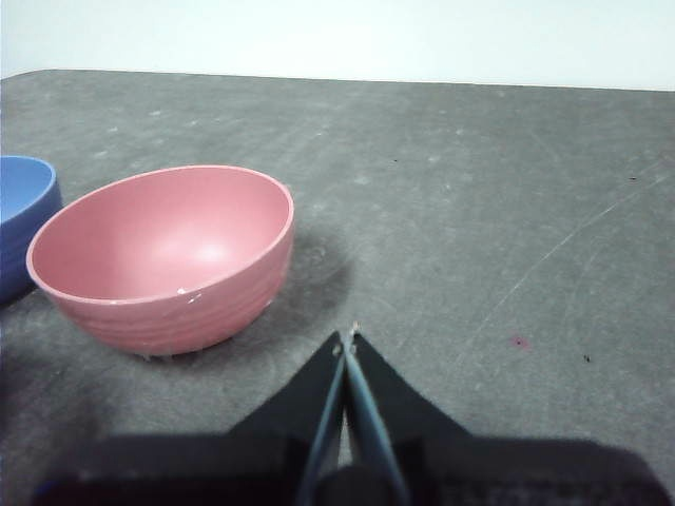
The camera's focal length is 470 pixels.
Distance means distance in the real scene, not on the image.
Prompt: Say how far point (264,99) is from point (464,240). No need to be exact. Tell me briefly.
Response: Around 450 mm.

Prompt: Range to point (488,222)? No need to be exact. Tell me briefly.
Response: Roughly 398 mm from the viewpoint.

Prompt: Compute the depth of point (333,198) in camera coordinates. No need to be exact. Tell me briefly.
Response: Somewhere near 447 mm.

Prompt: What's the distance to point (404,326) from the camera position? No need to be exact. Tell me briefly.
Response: Around 305 mm.

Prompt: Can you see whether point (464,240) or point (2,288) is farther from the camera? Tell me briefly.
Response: The farther one is point (464,240).

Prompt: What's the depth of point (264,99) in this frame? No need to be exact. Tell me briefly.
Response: Around 708 mm.

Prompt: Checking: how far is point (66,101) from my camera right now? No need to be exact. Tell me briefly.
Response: Somewhere near 745 mm.

